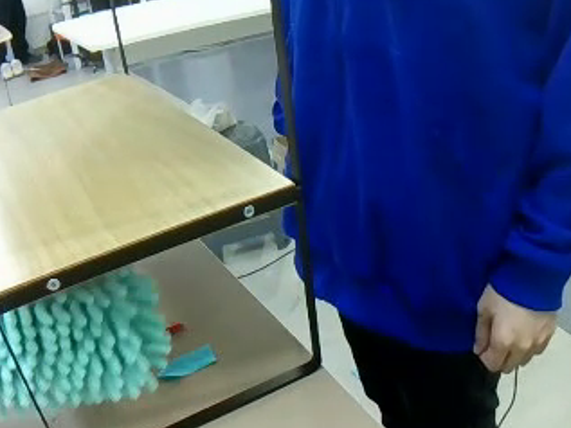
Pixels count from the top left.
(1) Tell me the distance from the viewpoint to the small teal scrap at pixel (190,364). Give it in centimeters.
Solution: 51.9
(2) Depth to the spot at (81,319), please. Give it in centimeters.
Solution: 41.3
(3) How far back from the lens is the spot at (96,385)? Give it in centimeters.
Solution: 41.4
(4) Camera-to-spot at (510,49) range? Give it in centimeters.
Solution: 50.9
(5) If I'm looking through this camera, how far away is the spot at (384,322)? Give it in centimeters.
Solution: 71.1
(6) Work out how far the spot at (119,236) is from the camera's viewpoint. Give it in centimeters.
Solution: 38.8
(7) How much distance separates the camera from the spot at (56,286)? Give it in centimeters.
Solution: 36.3
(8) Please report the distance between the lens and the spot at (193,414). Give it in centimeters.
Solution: 46.6
